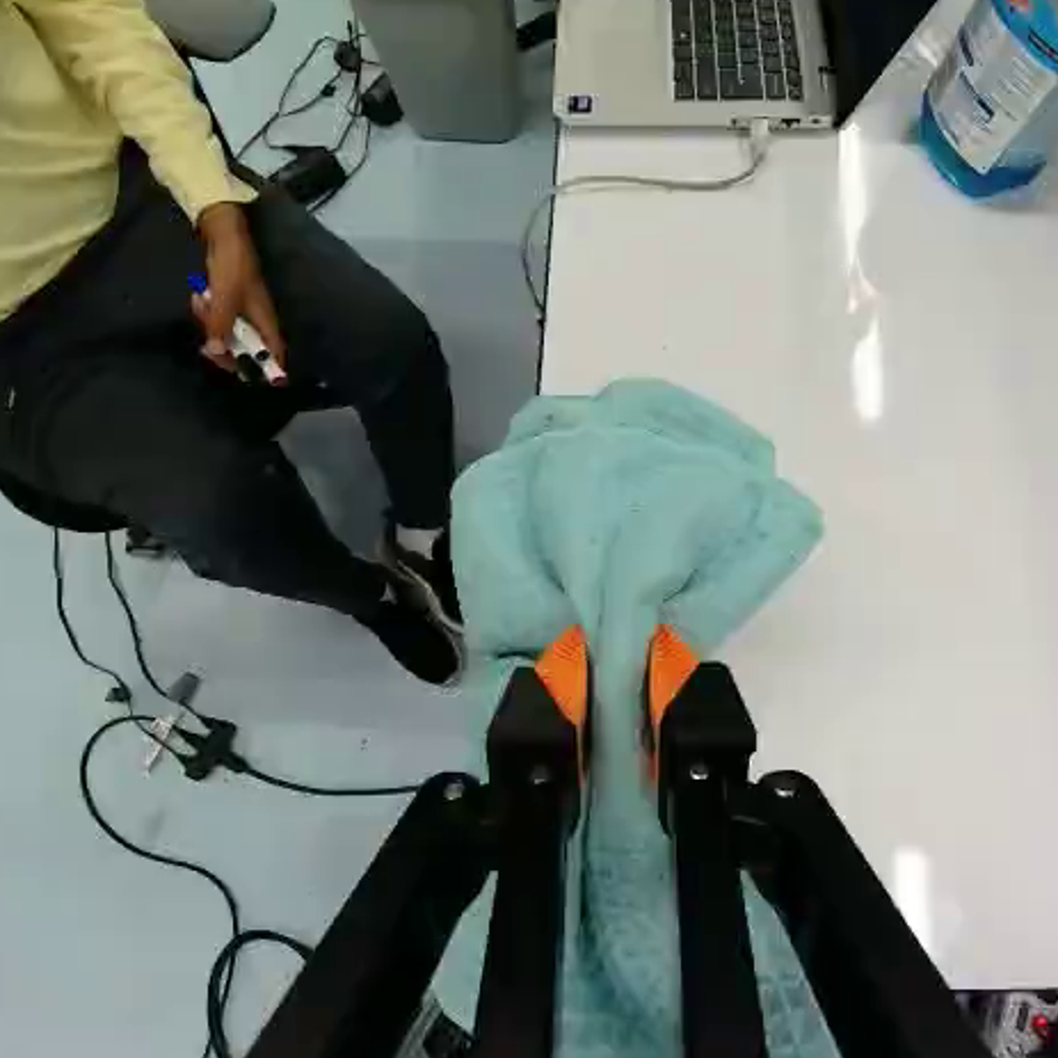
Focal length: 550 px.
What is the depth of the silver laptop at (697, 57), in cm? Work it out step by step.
Actual span ≈ 22.1 cm
Endpoints: (556, 57), (828, 57)
Span in the image = 828 - 556 = 272 px
Distance = focal length * actual span / span in the image = 550 * 22.1 / 272 = 44.7 cm
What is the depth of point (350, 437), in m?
1.225
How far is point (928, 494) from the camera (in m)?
0.353
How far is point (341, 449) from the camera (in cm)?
121.8
